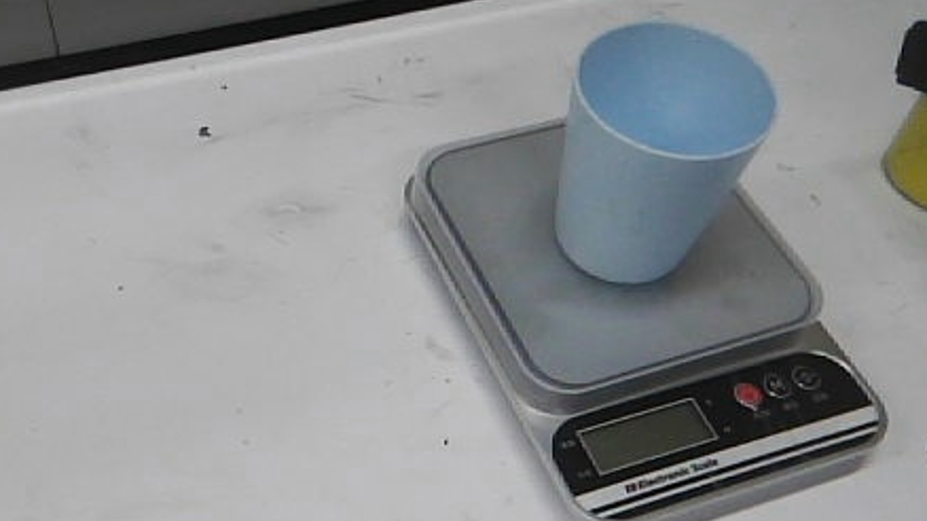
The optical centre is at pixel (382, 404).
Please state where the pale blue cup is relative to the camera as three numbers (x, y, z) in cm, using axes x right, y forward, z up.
(11.6, 42.3, 12.2)
